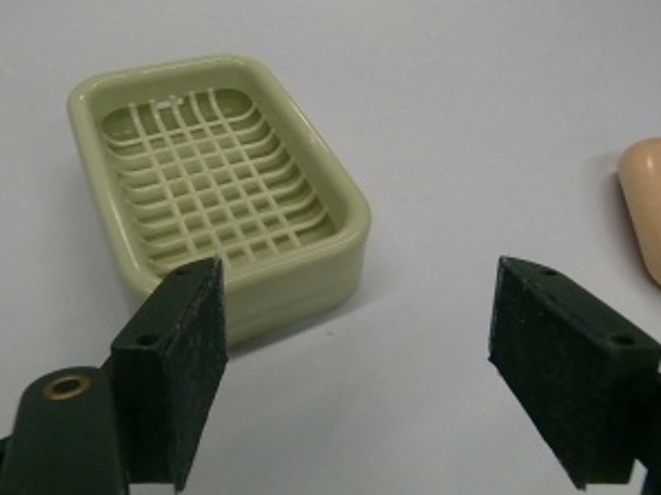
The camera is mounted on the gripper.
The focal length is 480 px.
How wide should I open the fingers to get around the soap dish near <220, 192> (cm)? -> About 8.4 centimeters.
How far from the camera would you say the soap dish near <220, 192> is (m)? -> About 0.185 meters.
